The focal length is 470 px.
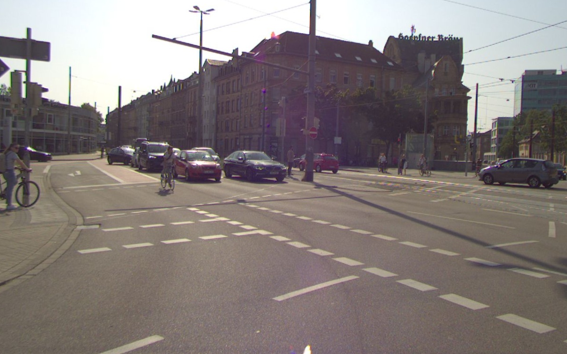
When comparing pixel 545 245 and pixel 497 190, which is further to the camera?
pixel 497 190

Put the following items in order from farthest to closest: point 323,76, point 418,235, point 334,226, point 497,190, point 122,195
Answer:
point 323,76
point 497,190
point 122,195
point 334,226
point 418,235

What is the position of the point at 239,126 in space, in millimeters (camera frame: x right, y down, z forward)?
(-7328, -8155, 78124)

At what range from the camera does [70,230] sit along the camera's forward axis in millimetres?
8926

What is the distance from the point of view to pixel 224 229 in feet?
30.9

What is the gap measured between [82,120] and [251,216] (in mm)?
71026

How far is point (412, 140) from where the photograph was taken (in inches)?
2215

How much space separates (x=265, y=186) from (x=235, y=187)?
4.55 ft

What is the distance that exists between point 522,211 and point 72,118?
7488 centimetres

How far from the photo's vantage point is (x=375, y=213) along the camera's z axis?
1192cm

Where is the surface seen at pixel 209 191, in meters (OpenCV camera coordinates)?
(-2.75, 0.52, 17.34)

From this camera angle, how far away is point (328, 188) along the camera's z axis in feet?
62.5

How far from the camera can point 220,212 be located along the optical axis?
1188 centimetres

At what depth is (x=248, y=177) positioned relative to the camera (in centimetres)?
2309

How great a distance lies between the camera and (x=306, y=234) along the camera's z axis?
8.86 meters

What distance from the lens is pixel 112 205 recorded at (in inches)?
509

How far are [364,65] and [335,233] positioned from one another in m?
69.1

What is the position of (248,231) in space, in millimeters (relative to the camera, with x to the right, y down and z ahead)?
(-682, 1017, 9040)

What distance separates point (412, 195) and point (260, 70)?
56321 millimetres

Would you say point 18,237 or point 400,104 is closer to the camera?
point 18,237

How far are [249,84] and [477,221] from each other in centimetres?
6632

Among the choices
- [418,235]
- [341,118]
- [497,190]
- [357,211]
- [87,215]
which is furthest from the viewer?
[341,118]

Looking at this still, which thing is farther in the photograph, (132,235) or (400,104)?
(400,104)
